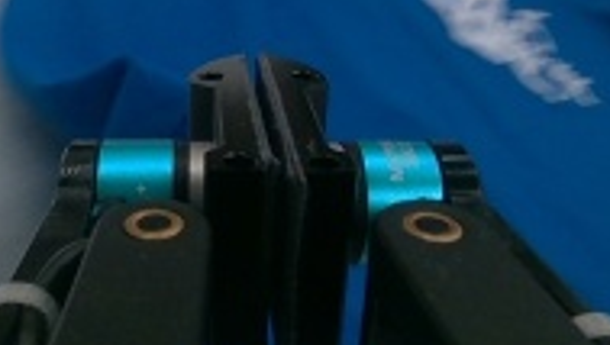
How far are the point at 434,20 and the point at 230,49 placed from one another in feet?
0.39

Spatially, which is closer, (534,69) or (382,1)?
(382,1)

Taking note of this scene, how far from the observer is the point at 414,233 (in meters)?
0.08

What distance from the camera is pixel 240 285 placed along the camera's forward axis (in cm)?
8.9

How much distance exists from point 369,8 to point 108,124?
0.511 feet

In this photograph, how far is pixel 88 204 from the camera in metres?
0.08

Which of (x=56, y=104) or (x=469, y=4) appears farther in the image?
(x=469, y=4)

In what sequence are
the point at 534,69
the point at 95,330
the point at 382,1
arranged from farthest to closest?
the point at 534,69 > the point at 382,1 > the point at 95,330

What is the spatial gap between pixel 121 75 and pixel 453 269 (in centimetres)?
13.0

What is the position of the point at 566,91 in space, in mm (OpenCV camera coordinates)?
(118, -38, 342)

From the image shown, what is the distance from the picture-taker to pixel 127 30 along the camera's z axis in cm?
21.9

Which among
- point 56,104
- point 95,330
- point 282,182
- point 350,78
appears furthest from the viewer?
point 350,78

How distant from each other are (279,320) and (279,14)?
189 millimetres

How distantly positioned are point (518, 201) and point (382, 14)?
0.304 ft

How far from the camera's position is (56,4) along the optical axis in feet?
0.68

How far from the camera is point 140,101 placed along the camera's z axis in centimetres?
17.7

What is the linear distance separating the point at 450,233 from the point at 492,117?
0.23 metres

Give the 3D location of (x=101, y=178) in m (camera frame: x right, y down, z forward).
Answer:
(-0.025, 0.001, 0.084)

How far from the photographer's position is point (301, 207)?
0.278 ft

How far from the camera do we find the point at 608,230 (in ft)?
0.98

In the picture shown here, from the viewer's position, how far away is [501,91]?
0.32 metres

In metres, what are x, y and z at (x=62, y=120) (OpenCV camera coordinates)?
(-0.065, -0.014, 0.182)

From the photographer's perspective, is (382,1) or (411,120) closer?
(411,120)
